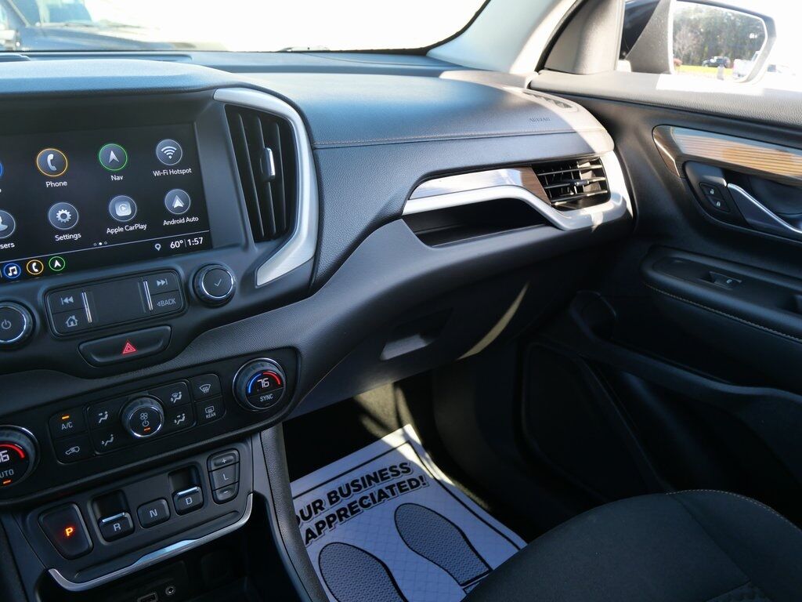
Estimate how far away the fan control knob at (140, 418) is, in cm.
45.5
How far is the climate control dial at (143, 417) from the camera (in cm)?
45.5
